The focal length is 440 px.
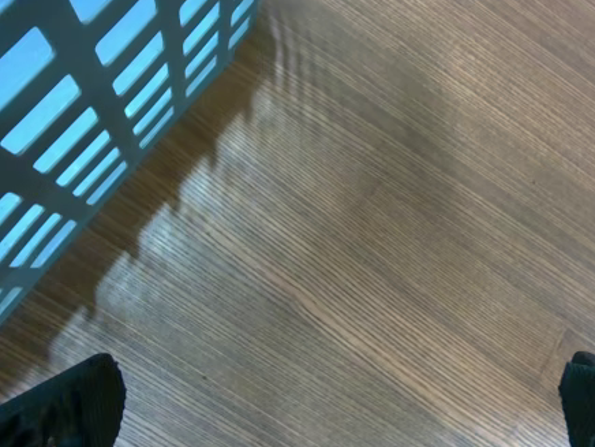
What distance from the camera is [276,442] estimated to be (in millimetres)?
257

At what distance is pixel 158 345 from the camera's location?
0.262 meters

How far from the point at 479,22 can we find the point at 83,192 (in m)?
0.300

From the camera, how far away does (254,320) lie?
0.269 meters

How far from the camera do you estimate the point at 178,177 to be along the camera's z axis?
0.928 ft

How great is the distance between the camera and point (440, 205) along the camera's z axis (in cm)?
29.5

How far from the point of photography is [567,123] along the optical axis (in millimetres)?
318

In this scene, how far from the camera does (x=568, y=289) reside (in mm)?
292

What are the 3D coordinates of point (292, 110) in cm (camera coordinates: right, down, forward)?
(-0.2, -7.6, 29.9)

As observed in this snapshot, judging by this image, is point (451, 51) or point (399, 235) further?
point (451, 51)

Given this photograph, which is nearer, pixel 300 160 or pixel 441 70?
pixel 300 160

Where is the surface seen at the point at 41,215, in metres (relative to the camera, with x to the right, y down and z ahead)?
(-0.099, -0.003, 0.183)

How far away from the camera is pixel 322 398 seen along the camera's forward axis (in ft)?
0.866

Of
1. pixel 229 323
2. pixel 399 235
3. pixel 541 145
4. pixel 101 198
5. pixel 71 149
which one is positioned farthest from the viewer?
pixel 541 145

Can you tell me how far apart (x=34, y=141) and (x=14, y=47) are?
38 millimetres

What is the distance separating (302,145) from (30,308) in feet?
0.599

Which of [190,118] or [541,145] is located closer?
[190,118]

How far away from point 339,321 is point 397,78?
175 millimetres

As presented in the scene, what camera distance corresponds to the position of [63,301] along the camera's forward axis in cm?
26.3

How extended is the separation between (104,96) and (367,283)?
183 mm

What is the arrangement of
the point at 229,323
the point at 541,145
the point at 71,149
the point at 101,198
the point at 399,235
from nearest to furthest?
the point at 71,149 < the point at 101,198 < the point at 229,323 < the point at 399,235 < the point at 541,145

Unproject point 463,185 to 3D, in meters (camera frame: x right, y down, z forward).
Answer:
(0.116, -0.027, 0.300)

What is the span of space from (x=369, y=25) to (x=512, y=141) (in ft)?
0.443
